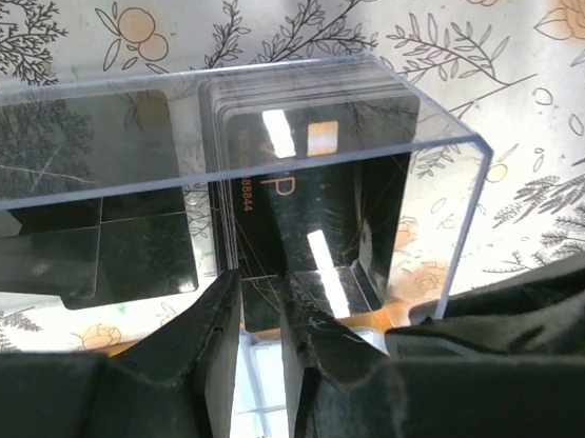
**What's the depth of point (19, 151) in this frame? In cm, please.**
about 10.5 centimeters

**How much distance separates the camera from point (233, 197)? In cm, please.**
about 14.8 centimeters

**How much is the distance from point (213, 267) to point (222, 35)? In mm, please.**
about 93 millimeters

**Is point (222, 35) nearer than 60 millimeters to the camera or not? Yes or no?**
no

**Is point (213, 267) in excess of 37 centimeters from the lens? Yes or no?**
no

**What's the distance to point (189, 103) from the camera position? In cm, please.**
about 12.4 centimeters

